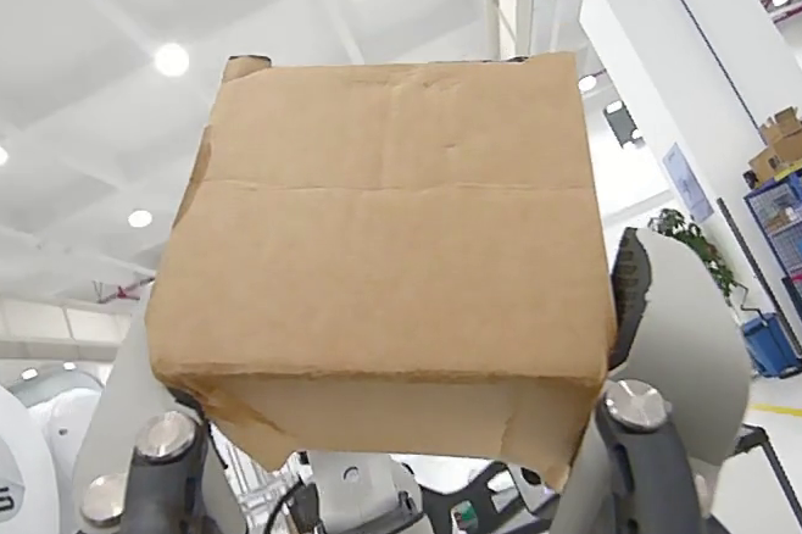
Question: Check whether the width of the carton located at (389, 265) is under 50 millimeters.
Answer: No.

Question: What's the camera's distance to the carton located at (389, 265) in millimeters? No need to be exact. Number only.
Answer: 107

